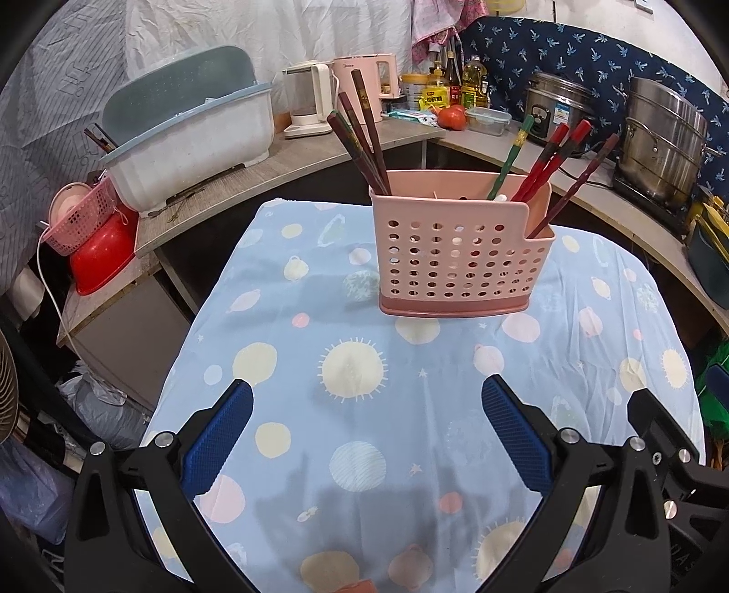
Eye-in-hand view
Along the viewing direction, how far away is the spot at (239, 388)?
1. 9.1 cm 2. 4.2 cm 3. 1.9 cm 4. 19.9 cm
1.
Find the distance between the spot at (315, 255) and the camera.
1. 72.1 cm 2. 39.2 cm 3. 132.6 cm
2.
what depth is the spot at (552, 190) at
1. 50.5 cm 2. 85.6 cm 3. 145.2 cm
1.
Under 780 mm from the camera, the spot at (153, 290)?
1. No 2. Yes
2.
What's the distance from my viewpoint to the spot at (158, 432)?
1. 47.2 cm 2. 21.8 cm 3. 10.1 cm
2.
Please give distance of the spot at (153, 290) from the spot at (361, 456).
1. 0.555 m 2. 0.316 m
1.
